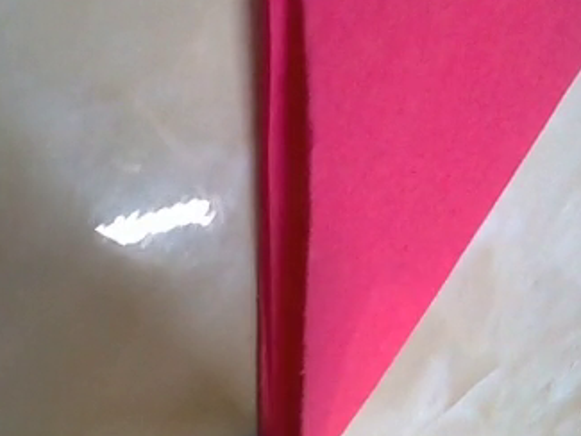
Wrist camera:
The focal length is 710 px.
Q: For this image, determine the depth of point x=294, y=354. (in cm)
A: 8.9 cm
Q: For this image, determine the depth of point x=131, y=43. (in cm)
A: 6.1 cm
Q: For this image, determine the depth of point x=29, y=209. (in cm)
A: 6.0 cm
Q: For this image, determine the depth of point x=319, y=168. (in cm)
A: 8.0 cm
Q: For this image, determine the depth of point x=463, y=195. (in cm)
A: 10.0 cm
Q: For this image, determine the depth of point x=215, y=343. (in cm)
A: 8.1 cm
